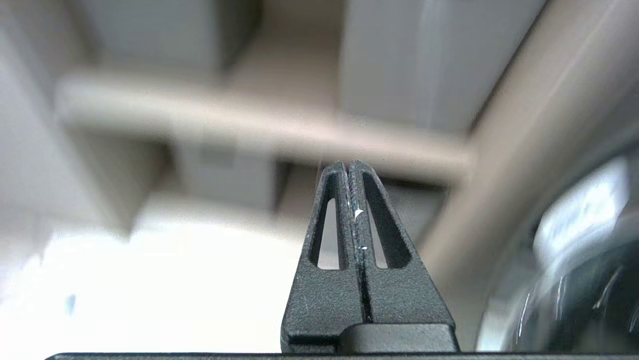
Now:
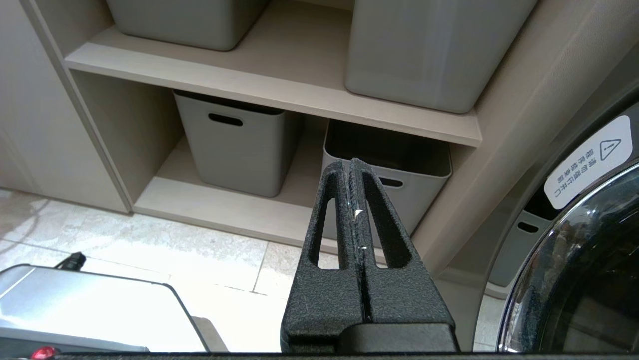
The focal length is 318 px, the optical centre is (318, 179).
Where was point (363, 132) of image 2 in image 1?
hidden
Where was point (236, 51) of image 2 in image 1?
[227, 73]
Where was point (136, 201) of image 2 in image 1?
[130, 220]
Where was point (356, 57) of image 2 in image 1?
[348, 83]
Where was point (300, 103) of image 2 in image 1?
[293, 130]
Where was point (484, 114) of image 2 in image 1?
[479, 137]
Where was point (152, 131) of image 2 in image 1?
[145, 149]
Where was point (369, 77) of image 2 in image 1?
[362, 102]
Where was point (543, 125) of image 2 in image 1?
[538, 154]
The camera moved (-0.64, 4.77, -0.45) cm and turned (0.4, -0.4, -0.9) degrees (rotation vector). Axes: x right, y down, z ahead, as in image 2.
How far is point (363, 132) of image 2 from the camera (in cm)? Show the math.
Same point in image 1: hidden, so can't triangulate
Depth by eye ≈ 87.1 cm
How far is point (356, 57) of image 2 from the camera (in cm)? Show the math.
Same point in image 1: (348, 83)
Lens distortion: small
With the camera's turn undone = (348, 83) rotated by (-0.4, 0.4, 0.9) degrees = (352, 86)
Parallax in y = 86 - 57 = 29 px
Pixels from centre = 86 - 179 = -93 px
Depth = (focal length · move down - pixels from centre · move ahead) / parallax = (318 · 4.77 - (-93) · (-0.45)) / 29 = (1516.86 - 41.85) / 29 = 1475.01 / 29 = 50.9 cm
